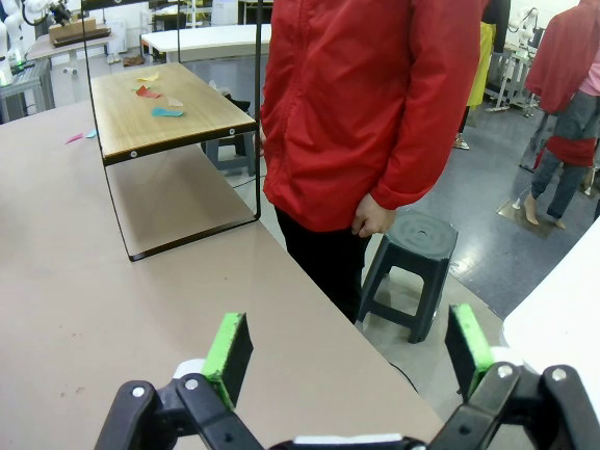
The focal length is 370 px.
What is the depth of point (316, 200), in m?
0.668
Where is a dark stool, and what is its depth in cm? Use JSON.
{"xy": [410, 254], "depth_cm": 124.9}
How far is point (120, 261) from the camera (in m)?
0.459
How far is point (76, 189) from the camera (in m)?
0.580
